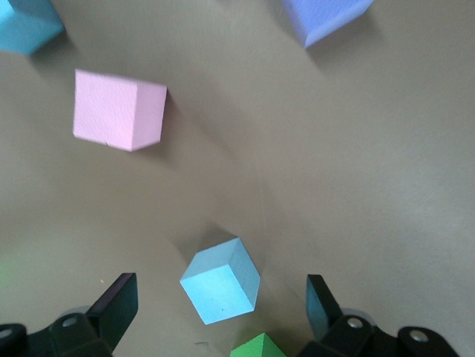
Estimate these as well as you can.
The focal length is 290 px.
the green cube at pixel (261, 346) camera depth - 35.4 cm
the purple block at pixel (117, 109) - width - 8.3 cm
deeper of the light blue block at pixel (315, 18) and the purple block at pixel (117, 109) - the purple block
